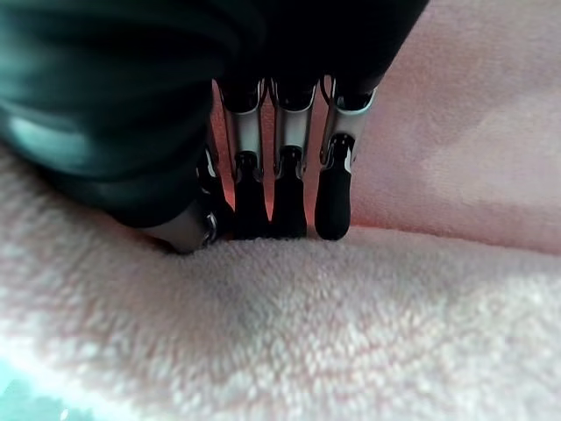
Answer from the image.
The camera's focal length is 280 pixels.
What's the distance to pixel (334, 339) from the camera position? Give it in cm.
~10.1 centimeters
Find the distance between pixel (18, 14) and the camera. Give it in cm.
~4.2 centimeters
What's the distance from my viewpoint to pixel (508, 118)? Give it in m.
~0.118 meters
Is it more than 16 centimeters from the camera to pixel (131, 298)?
no
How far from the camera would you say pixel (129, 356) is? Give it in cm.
~8.0 centimeters
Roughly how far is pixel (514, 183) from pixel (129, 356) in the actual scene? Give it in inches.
~7.0 inches
